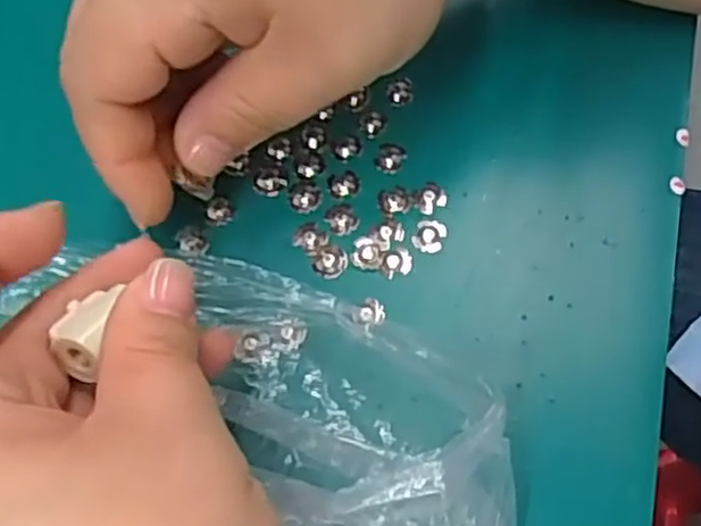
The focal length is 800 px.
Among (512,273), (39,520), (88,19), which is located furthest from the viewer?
(512,273)

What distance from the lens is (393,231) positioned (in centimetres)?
25.2

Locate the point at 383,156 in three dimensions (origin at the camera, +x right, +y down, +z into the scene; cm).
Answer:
(1.2, -3.4, 26.3)

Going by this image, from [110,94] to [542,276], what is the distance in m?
0.125

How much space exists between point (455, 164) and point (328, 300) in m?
0.064

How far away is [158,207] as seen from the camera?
23.6 cm

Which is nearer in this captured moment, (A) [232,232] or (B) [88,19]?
(B) [88,19]

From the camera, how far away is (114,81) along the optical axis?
21.0 cm

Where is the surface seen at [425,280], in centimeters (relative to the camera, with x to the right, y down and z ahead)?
(2.3, 0.5, 24.4)

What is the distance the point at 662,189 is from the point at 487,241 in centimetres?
5.9

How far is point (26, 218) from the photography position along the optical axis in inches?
7.76

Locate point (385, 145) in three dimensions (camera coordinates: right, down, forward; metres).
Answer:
(0.013, -0.038, 0.264)

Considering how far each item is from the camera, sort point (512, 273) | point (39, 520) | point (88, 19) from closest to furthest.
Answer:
point (39, 520)
point (88, 19)
point (512, 273)

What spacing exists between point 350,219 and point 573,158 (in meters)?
0.073

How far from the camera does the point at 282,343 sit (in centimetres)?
24.3

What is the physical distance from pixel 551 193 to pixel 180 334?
12.0 centimetres

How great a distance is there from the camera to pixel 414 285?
0.243m

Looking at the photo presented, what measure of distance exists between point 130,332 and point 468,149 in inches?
4.72

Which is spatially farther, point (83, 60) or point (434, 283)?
point (434, 283)

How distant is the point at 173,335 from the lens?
0.634 feet

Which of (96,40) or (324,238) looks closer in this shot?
(96,40)

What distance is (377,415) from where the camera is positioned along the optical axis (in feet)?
0.750

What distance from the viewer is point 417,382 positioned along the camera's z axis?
0.230 m
